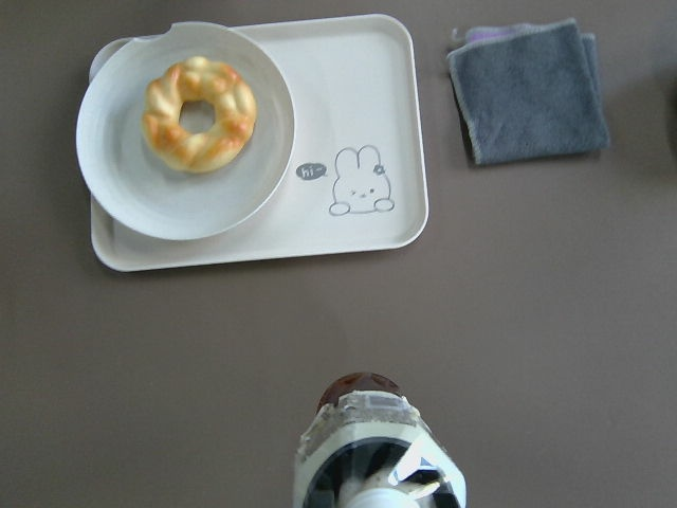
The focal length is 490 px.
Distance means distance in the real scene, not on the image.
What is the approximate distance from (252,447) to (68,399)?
0.17m

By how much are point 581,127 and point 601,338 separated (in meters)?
0.19

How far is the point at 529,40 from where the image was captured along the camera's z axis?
45.9cm

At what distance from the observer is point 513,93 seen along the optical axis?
1.493 ft

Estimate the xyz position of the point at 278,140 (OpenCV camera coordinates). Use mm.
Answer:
(-57, -104, 455)

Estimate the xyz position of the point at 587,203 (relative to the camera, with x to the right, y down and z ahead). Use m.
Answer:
(0.227, -0.045, 0.449)

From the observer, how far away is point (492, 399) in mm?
431

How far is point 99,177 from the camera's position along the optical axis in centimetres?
44.4

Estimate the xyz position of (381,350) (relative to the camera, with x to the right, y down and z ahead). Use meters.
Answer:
(0.037, 0.088, 0.439)

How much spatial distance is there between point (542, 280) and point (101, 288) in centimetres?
40.4

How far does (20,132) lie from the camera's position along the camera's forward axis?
474 millimetres

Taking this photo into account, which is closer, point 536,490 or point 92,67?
point 536,490

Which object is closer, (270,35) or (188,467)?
(188,467)

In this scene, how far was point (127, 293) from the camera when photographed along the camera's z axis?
45.2 centimetres

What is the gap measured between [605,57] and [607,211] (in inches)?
5.86

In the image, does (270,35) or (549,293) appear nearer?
(549,293)

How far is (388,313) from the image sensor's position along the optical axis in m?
0.44

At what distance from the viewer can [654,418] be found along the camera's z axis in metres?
0.42

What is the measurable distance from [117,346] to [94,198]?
13.9 cm

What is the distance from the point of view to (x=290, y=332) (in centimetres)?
44.3

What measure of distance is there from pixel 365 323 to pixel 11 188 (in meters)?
0.36
